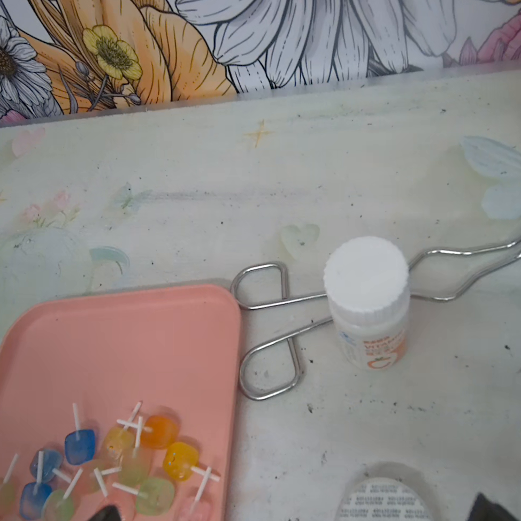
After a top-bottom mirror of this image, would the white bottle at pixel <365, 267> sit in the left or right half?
right

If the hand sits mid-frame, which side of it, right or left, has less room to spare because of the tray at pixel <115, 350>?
left

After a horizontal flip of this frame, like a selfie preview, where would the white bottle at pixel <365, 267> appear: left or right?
left

